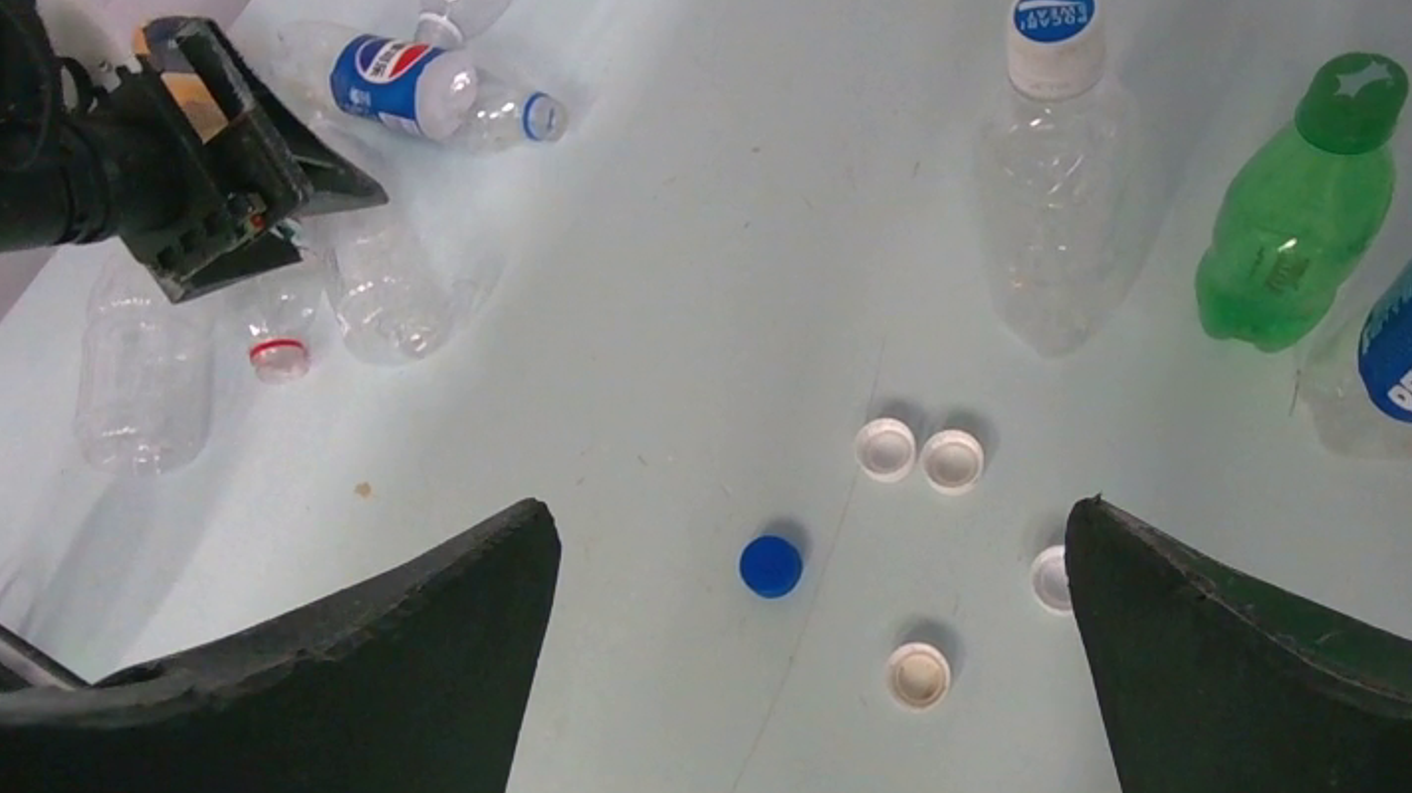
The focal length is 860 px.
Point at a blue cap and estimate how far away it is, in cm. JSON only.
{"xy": [772, 564], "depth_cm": 42.7}
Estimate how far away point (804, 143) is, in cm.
53.5
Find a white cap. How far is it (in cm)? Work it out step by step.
Pixel: (1054, 38)
Edges: (1006, 40), (1103, 40)
Size in the image = 1103 - 1006 = 97 px
True size ≈ 3.1 cm
Distance = focal length · true size / size in the image = 860 · 3.1 / 97 = 27.5 cm
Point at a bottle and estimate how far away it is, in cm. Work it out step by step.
Pixel: (1309, 193)
Edges: (1248, 164), (1370, 242)
Size in the image = √((1370 - 1248)² + (242 - 164)²) = 145 px
True size ≈ 5.5 cm
Distance = focal length · true size / size in the image = 860 · 5.5 / 145 = 32.6 cm
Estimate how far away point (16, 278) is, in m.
0.66
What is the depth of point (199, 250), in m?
0.43
